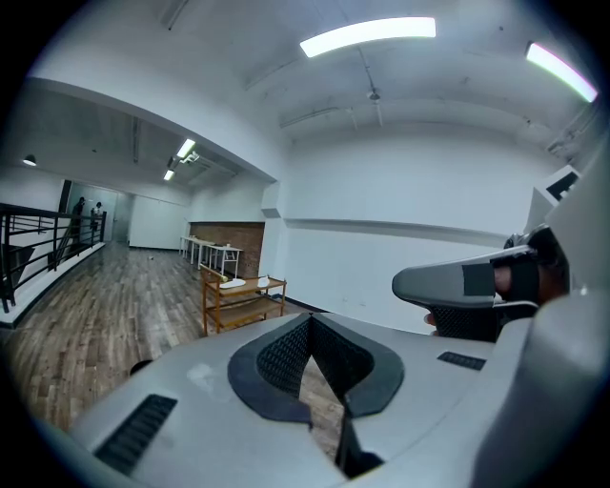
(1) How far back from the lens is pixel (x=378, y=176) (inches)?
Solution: Roughly 69.7 in.
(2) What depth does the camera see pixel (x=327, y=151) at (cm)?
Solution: About 219.8 cm.
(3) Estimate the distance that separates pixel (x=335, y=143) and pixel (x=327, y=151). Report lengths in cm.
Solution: Straight line: 19.6 cm.
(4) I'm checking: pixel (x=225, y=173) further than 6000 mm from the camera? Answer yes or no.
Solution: no
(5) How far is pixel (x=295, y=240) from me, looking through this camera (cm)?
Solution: Maybe 253.8 cm.
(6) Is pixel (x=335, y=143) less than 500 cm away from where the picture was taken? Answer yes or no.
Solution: yes
